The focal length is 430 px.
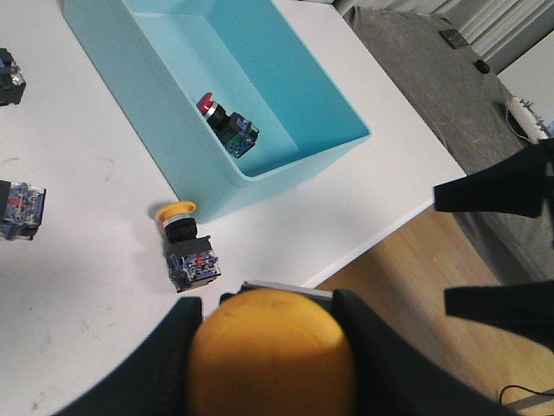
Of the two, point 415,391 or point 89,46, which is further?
point 89,46

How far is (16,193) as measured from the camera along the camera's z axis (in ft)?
1.103

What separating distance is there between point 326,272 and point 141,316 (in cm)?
23.2

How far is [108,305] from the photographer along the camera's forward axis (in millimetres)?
365

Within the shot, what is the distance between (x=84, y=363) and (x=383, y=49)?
89.2 centimetres

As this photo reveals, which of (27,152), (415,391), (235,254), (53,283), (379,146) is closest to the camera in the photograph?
(415,391)

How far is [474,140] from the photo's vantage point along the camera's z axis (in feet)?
3.763

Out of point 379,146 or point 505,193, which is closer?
point 505,193

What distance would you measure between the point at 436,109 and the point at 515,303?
2.954 feet

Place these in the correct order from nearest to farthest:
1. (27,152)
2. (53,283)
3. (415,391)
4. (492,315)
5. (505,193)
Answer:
1. (415,391)
2. (492,315)
3. (505,193)
4. (53,283)
5. (27,152)

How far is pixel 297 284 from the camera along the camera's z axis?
0.488 metres

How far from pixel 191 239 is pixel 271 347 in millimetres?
328

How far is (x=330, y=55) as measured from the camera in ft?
2.576

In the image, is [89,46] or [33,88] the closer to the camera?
[33,88]

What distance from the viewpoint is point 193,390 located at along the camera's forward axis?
91 millimetres

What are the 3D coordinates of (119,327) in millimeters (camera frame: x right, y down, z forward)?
(-132, 115, 362)

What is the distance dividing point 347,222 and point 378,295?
1101 mm

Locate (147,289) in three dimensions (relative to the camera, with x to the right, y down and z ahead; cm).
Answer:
(-11.8, 8.9, 39.1)

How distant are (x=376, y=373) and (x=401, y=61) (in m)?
1.042

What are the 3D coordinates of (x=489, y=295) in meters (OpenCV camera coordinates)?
(0.128, 0.063, 0.260)

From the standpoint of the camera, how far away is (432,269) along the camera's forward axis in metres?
1.859

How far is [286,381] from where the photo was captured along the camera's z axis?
0.089 m

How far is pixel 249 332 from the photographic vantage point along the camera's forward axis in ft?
0.307
